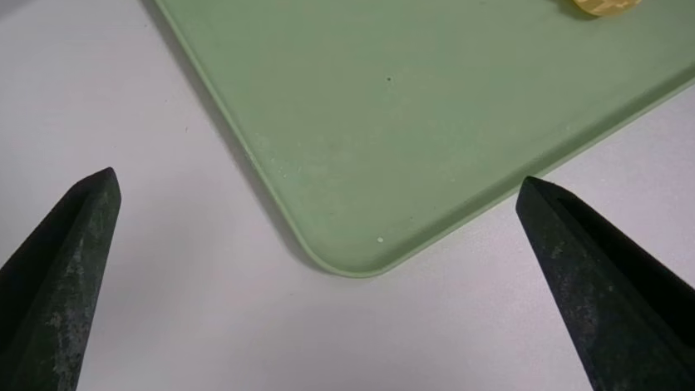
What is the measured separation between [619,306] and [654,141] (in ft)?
0.870

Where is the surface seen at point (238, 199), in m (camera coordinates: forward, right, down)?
(0.286, -0.060, 0.002)

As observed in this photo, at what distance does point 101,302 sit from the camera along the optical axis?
0.271 m

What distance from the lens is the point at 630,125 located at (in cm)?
32.0

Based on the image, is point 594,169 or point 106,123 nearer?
point 106,123

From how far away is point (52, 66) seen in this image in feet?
0.910

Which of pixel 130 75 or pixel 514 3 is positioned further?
pixel 514 3

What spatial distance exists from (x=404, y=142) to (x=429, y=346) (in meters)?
0.111

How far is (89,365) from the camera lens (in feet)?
0.877

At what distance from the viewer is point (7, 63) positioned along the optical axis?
0.899ft

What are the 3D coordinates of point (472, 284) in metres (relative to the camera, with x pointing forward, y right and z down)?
(0.300, 0.066, 0.049)

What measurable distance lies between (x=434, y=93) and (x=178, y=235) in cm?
16.0

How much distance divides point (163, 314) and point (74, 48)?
154mm

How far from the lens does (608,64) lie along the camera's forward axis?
32.0 centimetres

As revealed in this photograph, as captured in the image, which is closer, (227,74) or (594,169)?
(227,74)

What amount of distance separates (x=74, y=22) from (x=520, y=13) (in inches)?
9.77

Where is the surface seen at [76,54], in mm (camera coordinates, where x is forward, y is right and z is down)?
(280, -149, -78)

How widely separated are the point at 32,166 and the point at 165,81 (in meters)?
0.086

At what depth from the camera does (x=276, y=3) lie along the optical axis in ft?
0.974

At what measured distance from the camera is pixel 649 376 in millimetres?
85

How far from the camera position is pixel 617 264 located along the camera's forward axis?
98 mm
